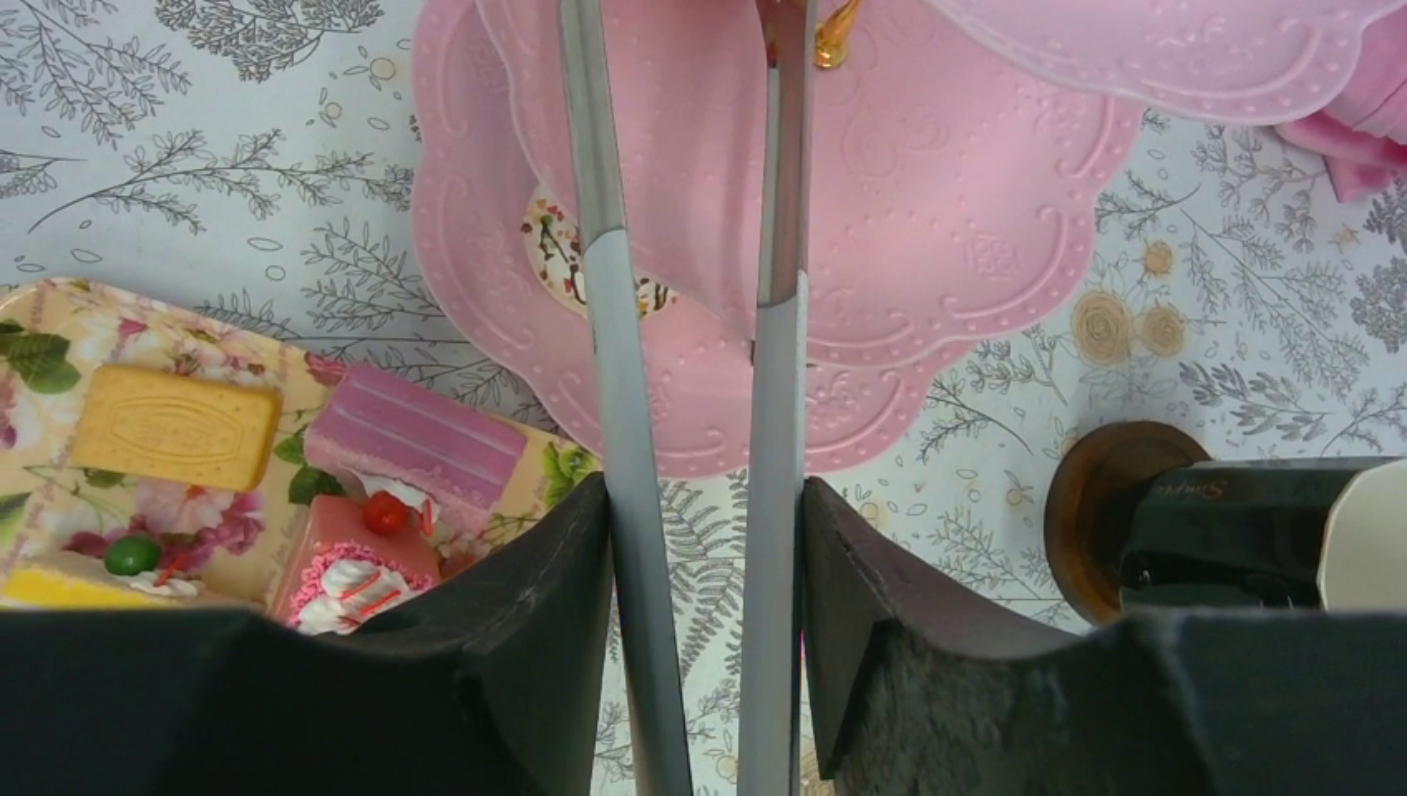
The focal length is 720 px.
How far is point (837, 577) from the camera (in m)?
0.090
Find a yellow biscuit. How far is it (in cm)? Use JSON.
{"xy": [168, 427], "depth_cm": 24.1}
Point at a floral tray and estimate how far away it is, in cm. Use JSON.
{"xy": [75, 324], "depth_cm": 24.3}
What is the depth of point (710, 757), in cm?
29.8
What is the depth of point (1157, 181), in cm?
38.4
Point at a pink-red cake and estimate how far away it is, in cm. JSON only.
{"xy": [354, 572], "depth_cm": 21.5}
